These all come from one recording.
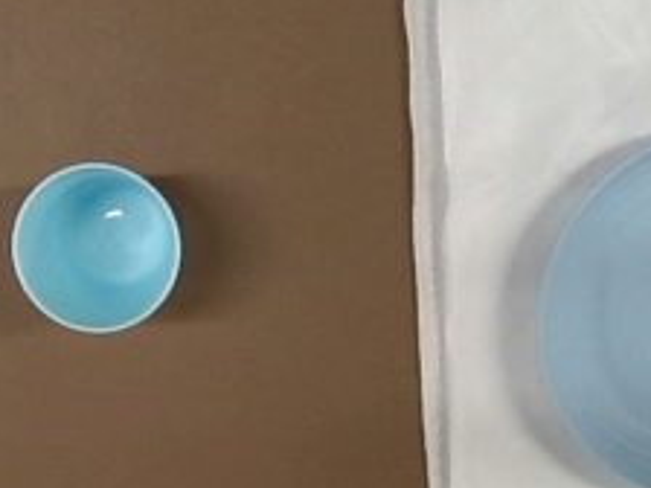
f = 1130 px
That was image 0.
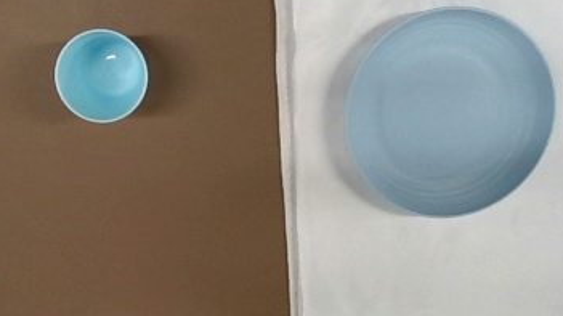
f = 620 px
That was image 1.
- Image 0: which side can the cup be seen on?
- Left
